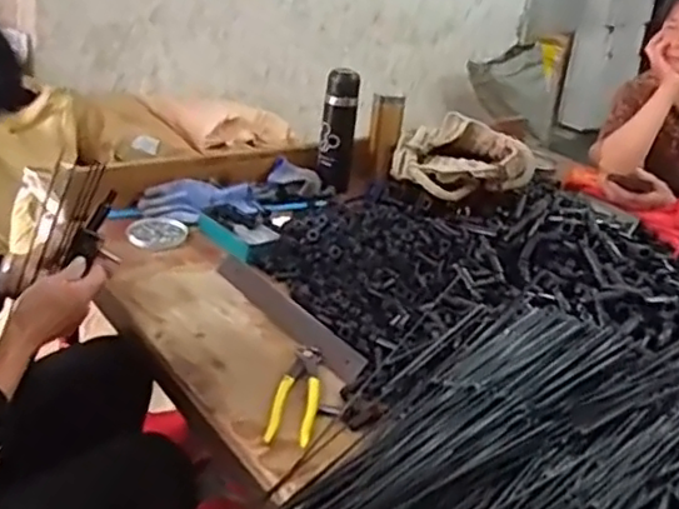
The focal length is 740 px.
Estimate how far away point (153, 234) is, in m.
1.170
